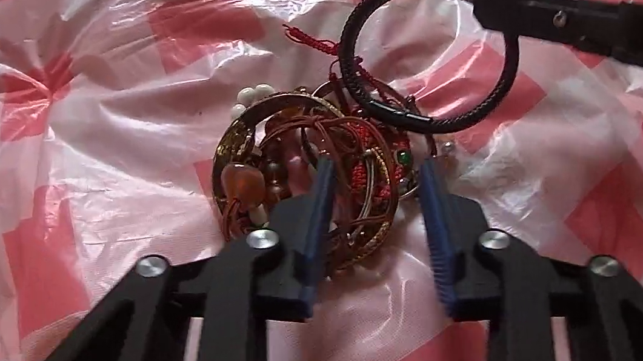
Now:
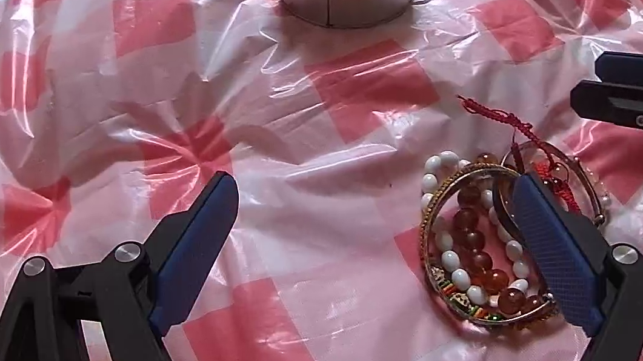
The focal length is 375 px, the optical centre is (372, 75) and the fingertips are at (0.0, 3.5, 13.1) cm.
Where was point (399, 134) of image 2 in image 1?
[218, 65]
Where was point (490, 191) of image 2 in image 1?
[306, 127]
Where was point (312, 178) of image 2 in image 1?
[124, 99]
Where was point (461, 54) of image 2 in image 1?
out of view
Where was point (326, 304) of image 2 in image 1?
[108, 217]
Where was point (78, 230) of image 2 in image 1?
out of view
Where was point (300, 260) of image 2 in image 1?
[96, 174]
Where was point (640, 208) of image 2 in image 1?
[493, 158]
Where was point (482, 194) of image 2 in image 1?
[296, 129]
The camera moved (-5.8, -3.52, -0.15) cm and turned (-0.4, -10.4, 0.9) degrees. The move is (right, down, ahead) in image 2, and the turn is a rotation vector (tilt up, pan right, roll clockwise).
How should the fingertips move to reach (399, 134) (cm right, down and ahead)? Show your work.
Same point in image 1: (218, 65)
Lens distortion: too large to triangulate
Depth by eye ≈ 18.9 cm
Right of the camera = (x - centre x) * depth / focal length = (399 - 372) * 18.9 / 375 = 1.4 cm
Down from the camera = (y - centre y) * depth / focal length = (134 - 75) * 18.9 / 375 = 3.0 cm
From the fingertips = (right, down, depth) - fingertips = (1.4, 3.0, 18.9) - (0.0, 3.5, 13.1) = (1.4, -0.5, 5.8) cm
Would closing now pinch that exact spot? no
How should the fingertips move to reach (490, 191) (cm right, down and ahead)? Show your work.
Same point in image 1: (306, 127)
Lens distortion: too large to triangulate
Depth by eye ≈ 16.7 cm
Right of the camera ≈ 5.6 cm
Down from the camera ≈ 5.6 cm
From the fingertips = (right, down, depth) - fingertips = (5.6, 5.6, 16.7) - (0.0, 3.5, 13.1) = (5.6, 2.1, 3.6) cm
Would closing now pinch that exact spot? no
